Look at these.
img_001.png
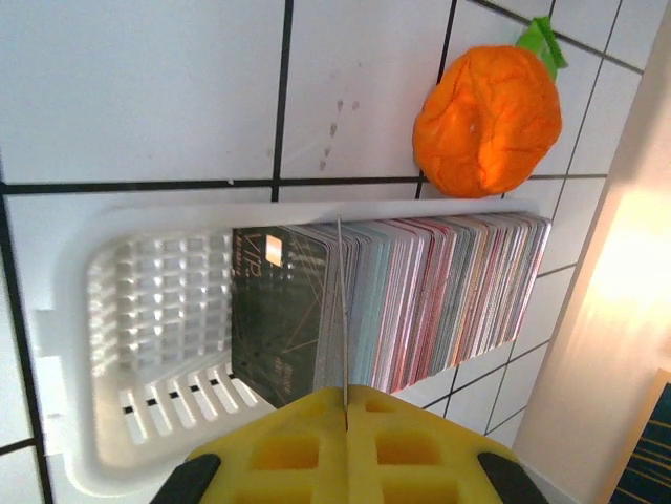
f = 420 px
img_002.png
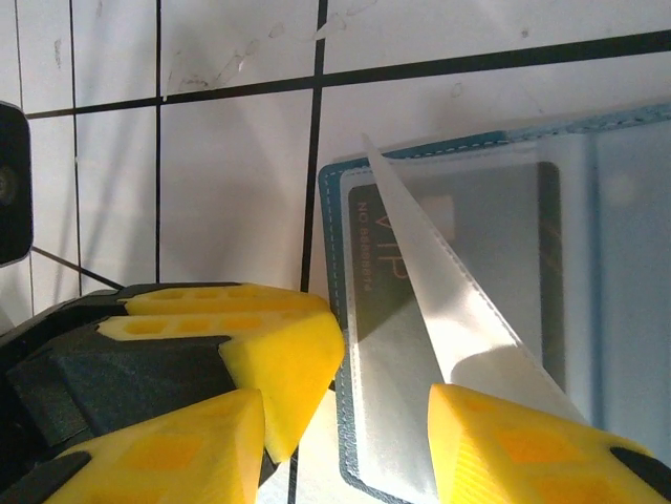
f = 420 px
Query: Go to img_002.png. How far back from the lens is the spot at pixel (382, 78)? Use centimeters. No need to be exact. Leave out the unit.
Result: 12
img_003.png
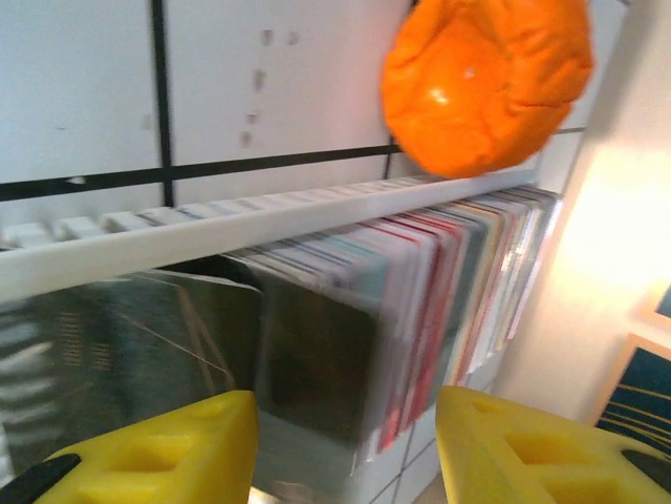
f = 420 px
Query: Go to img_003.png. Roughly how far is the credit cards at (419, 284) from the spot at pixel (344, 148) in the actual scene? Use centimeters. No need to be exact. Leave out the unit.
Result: 7
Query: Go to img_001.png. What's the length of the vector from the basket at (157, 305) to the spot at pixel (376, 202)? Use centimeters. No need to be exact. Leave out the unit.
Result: 10
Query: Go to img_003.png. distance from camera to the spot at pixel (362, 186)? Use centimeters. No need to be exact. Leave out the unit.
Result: 17
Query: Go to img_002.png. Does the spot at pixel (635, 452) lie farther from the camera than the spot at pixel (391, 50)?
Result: Nope.
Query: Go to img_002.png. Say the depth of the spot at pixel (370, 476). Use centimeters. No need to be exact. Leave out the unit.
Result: 13
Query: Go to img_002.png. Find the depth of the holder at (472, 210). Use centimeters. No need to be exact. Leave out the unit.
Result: 10
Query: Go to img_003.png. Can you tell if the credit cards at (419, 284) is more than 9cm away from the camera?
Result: Yep.
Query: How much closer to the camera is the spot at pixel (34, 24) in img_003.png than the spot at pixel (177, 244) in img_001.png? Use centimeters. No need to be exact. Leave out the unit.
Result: 9
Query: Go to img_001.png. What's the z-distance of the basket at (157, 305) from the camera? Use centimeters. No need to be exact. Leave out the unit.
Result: 17
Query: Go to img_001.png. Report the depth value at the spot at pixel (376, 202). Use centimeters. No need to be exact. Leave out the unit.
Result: 17
